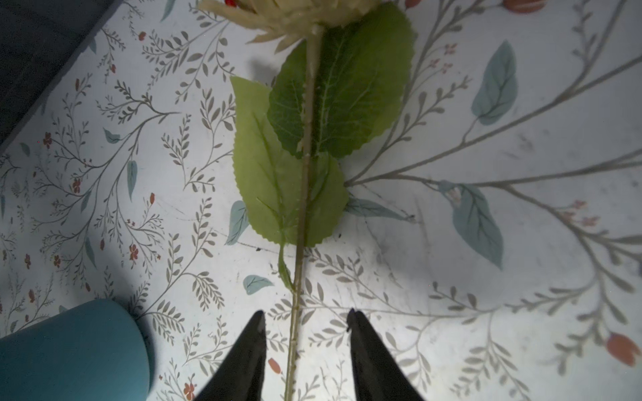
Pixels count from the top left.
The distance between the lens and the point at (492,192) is 9.6 centimetres.
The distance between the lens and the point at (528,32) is 9.0 centimetres.
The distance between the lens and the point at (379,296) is 11.5 centimetres.
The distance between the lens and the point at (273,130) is 12.4 centimetres.
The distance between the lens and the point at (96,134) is 21.2 centimetres.
